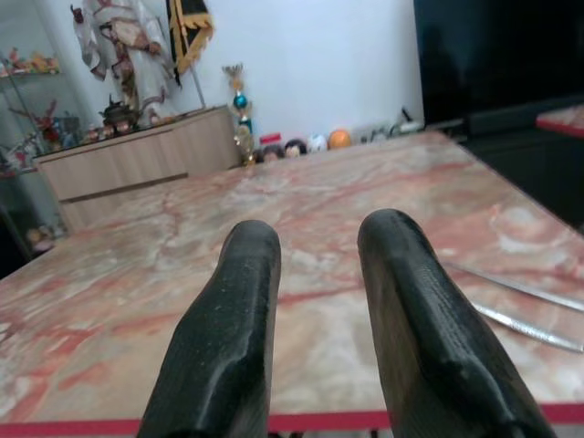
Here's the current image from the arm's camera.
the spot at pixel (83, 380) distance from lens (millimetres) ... 345
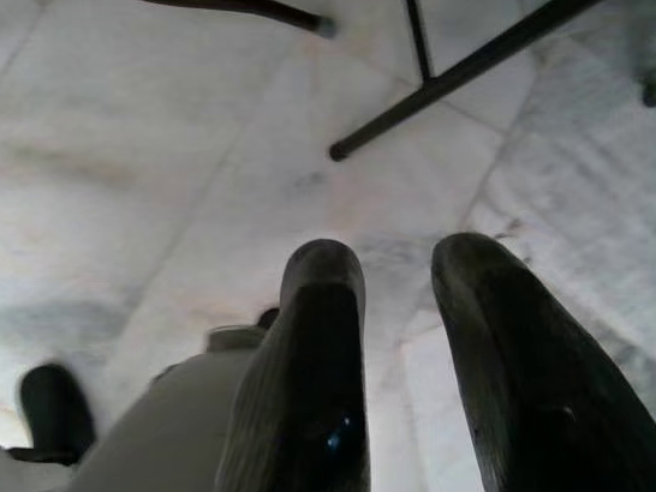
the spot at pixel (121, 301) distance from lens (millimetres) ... 643
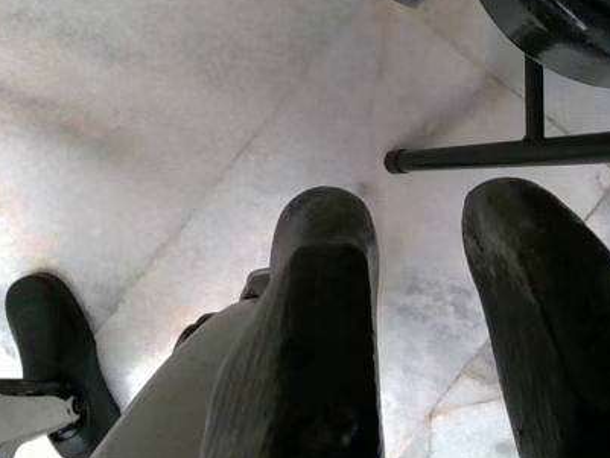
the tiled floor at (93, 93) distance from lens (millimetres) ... 642
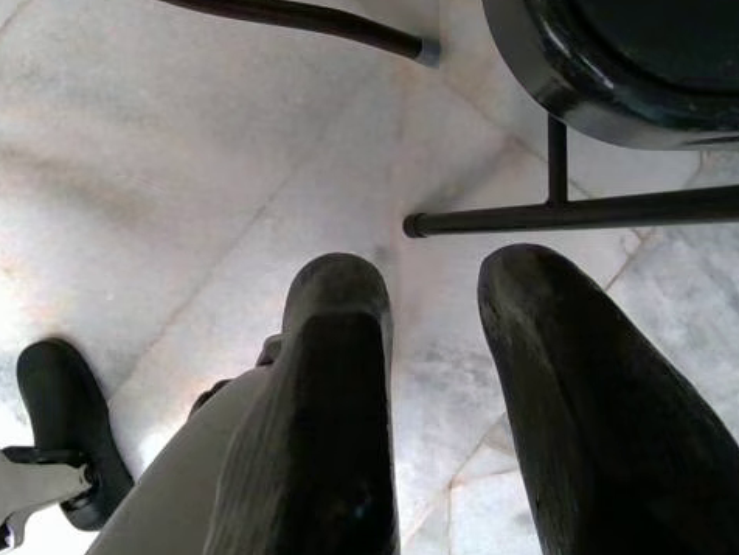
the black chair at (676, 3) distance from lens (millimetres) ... 211
